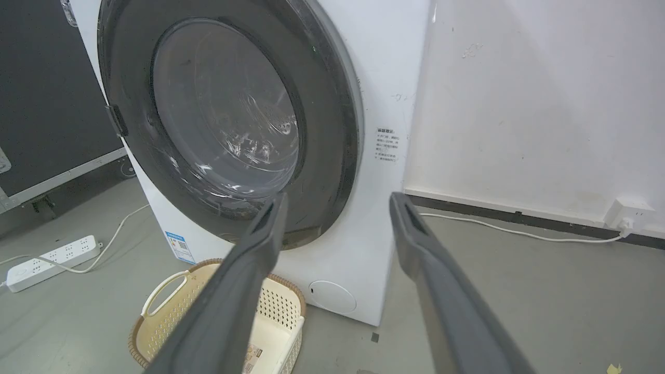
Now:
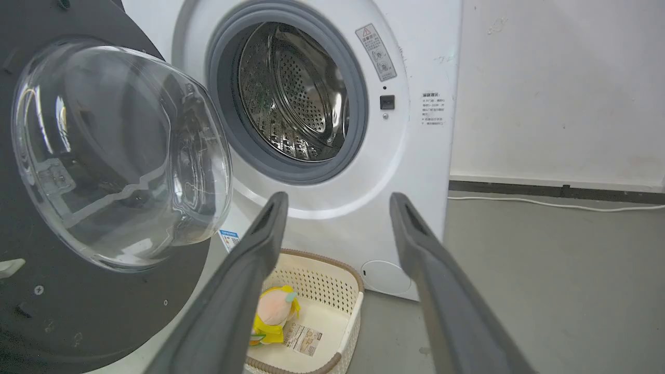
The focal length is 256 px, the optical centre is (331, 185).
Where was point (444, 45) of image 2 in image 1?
[403, 83]
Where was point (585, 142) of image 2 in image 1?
[540, 174]
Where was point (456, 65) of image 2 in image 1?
[413, 105]
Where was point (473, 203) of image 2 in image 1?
[430, 220]
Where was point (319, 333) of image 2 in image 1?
[259, 350]
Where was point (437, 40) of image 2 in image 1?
[396, 77]
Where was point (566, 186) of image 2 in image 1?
[518, 212]
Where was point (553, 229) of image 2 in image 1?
[500, 255]
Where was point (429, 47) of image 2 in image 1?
[388, 82]
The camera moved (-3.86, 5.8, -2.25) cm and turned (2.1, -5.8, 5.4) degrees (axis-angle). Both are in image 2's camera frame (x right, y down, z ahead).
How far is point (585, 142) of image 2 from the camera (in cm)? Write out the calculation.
In image 1: (540, 174)
Lens distortion: too large to triangulate
Depth ≈ 73.9 cm
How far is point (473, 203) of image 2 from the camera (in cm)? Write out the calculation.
In image 1: (430, 220)
Lens distortion: small
Corrected for the turn = (430, 220) rotated by (-2.1, 5.8, -5.4) degrees = (465, 220)
Parallax in y = 220 - 203 = 17 px
Pixels from centre = 220 - 185 = 35 px
Depth = (focal length * move down - pixels from centre * move ahead) / parallax = (256 * 5.8 - 35 * (-2.25)) / 17 = (1484.8 - (-78.75)) / 17 = 1563.55 / 17 = 92.0 cm
